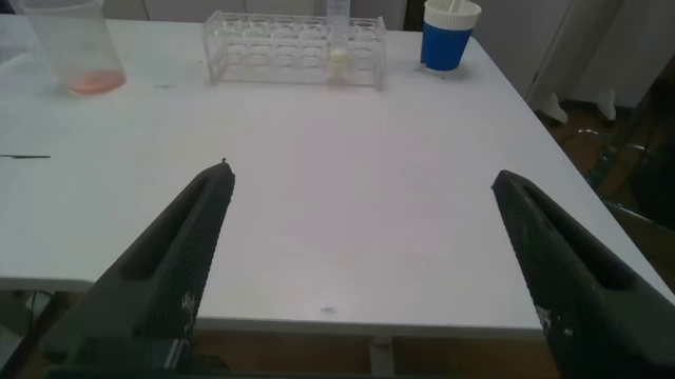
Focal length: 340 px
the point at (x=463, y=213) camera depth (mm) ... 313
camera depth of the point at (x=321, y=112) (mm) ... 429
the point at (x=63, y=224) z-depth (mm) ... 288
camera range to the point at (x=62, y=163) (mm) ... 344
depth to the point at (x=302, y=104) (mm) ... 440
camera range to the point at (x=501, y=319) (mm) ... 240
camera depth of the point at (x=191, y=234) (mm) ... 89
